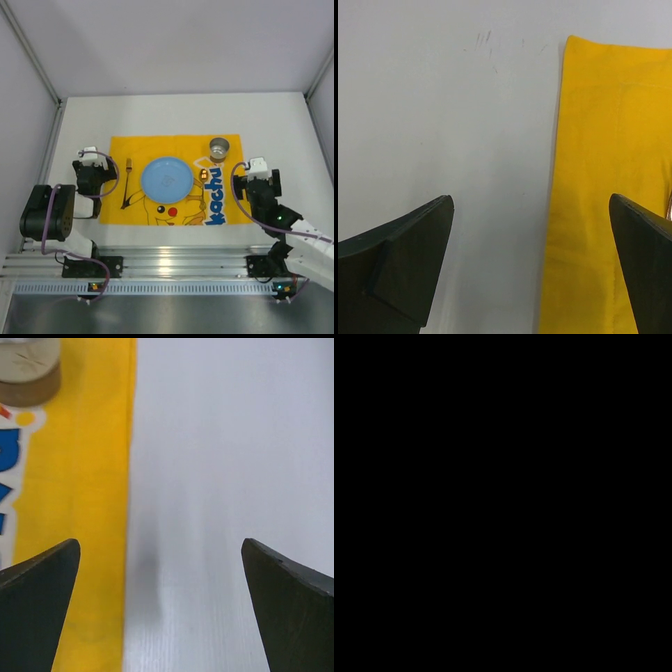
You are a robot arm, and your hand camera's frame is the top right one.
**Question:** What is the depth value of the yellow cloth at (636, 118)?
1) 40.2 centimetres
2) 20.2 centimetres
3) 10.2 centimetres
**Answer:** 2)

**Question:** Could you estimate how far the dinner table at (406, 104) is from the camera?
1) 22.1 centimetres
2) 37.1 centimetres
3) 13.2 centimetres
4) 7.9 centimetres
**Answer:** 1)

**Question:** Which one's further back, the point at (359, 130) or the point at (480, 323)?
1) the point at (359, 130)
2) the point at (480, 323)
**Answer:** 1)

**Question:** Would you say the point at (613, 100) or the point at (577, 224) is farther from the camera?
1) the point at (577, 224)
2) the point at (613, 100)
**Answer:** 2)

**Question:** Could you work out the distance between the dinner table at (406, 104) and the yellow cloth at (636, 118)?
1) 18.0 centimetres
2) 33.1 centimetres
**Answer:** 1)

